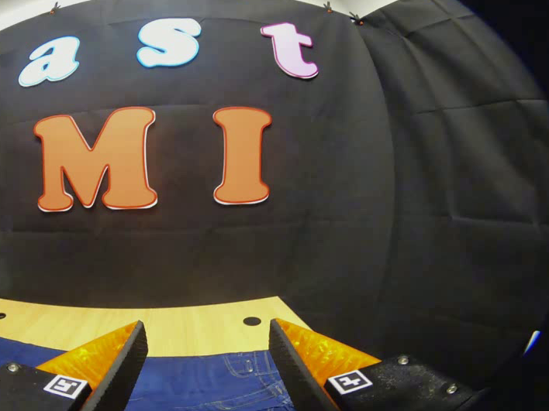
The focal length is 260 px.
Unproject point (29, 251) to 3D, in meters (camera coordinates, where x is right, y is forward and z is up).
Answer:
(-0.716, 0.457, -0.160)

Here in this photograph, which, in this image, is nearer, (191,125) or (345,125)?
(191,125)

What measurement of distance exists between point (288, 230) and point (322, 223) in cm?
12.3

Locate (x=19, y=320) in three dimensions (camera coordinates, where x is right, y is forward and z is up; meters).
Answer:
(-0.713, 0.351, -0.403)

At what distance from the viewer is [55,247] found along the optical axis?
49.7 cm

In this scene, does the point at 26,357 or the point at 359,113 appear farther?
the point at 359,113

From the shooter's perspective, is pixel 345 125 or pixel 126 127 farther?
pixel 345 125

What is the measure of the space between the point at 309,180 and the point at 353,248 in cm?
29.8

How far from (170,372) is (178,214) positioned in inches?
18.12

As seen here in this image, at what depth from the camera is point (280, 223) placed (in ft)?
2.538

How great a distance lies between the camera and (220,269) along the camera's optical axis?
0.717 m

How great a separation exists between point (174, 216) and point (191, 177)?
0.130m

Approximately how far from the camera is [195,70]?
621mm

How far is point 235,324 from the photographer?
0.622 meters

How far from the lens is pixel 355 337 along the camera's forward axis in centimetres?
79.1

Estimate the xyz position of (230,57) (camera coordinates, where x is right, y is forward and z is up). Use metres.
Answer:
(-0.100, 0.668, 0.547)

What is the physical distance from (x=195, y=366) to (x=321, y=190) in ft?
2.218

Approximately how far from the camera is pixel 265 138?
2.350 ft

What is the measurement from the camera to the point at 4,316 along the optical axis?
1.083 ft

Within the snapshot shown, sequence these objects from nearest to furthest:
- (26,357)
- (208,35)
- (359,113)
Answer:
(26,357)
(208,35)
(359,113)

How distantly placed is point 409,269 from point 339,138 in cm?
54.8

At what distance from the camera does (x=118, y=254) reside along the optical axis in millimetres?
581

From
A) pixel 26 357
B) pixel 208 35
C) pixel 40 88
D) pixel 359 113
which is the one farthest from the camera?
pixel 359 113
